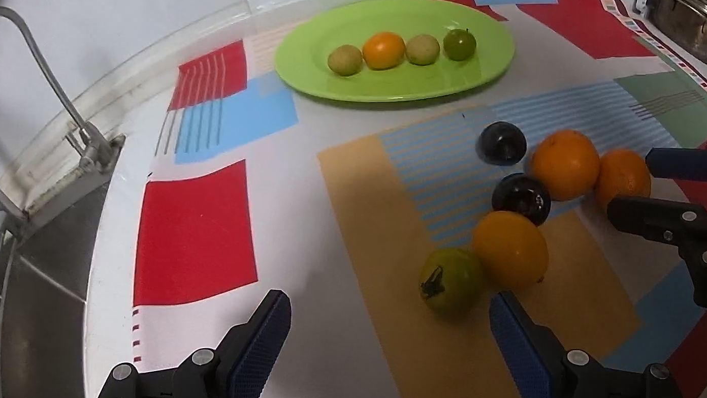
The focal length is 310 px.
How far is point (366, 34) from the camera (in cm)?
27.9
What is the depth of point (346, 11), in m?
0.297
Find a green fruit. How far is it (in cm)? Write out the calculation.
Location: (450, 280)
Opposite edges: (431, 309), (472, 251)
Size in pixels = √((472 - 431)² + (309 - 251)²) = 71 px
Real size ≈ 2.9 cm
Depth = focal length · real size / size in pixels = 310 · 2.9 / 71 = 12.7 cm
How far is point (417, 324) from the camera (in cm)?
13.2
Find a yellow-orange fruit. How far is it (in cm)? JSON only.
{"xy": [511, 250], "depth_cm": 12.1}
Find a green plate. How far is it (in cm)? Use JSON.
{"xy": [476, 70], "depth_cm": 21.6}
